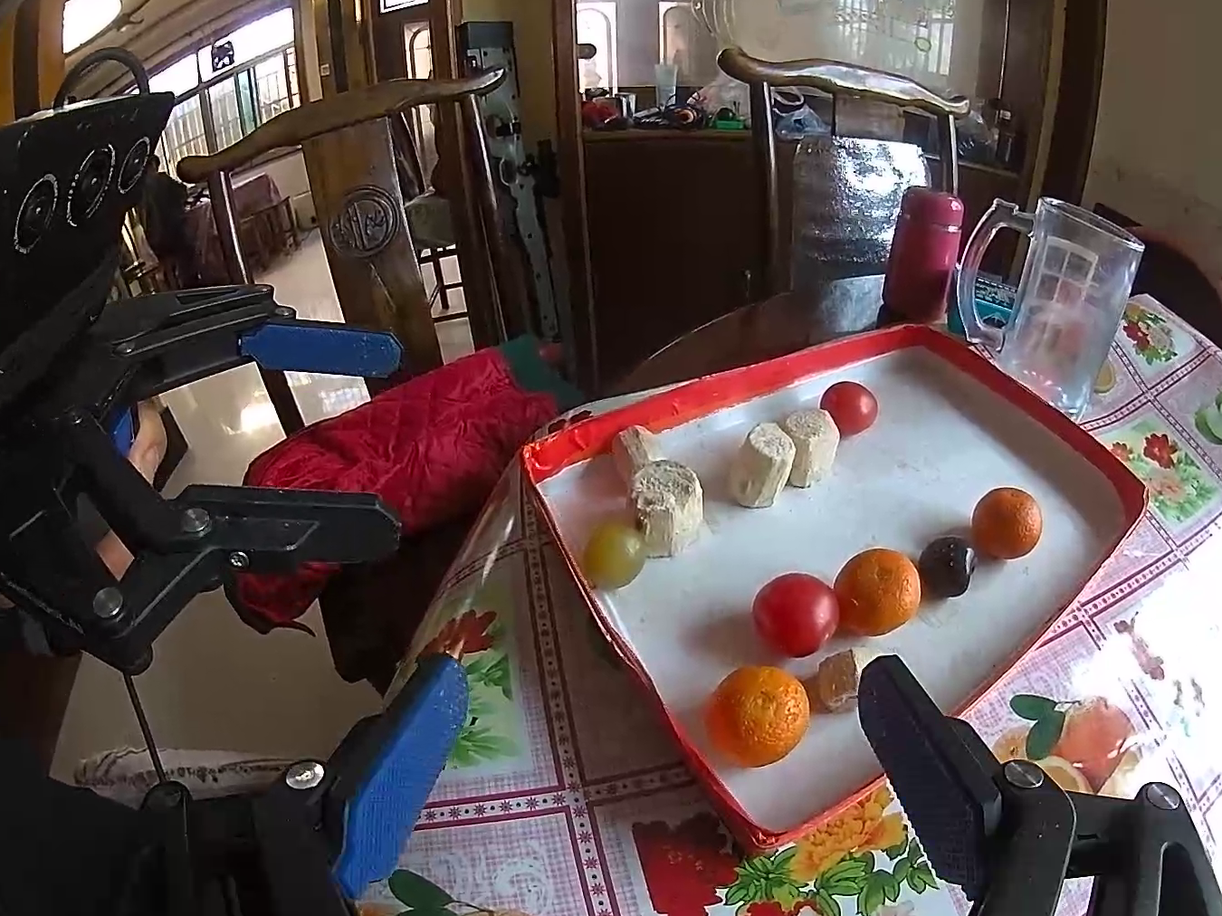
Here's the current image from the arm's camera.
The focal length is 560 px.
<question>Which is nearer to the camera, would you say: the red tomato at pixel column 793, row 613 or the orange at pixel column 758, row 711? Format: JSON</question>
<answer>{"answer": "orange"}</answer>
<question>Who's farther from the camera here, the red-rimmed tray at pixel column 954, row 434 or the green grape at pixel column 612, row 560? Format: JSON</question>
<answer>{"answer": "red-rimmed tray"}</answer>
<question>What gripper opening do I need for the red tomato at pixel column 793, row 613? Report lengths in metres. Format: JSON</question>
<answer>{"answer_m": 0.031}</answer>
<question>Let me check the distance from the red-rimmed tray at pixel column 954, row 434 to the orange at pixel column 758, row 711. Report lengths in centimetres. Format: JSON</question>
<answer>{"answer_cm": 23.5}</answer>
